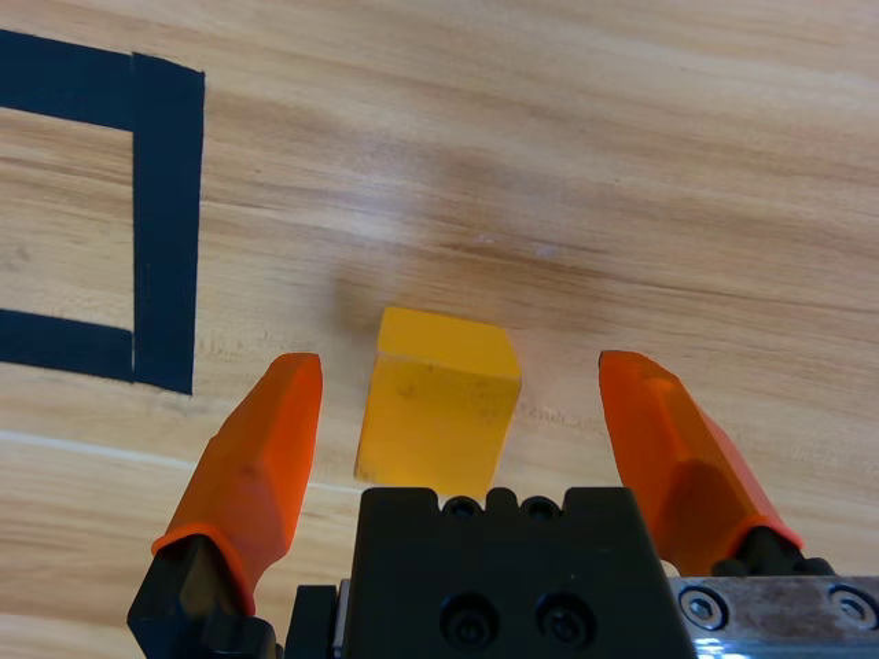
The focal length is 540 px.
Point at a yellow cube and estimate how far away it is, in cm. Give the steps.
Position in the image: (447, 376)
Endpoints: (370, 392), (512, 417)
Span in pixels = sqrt((512 - 370)^2 + (417 - 392)^2) = 144 px
Physical span: about 3.6 cm
Distance from the camera = focal length * physical span / span in pixels = 540 * 3.6 / 144 = 13.5 cm
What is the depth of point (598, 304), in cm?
17.2
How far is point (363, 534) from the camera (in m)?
0.075
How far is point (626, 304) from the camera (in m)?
0.171
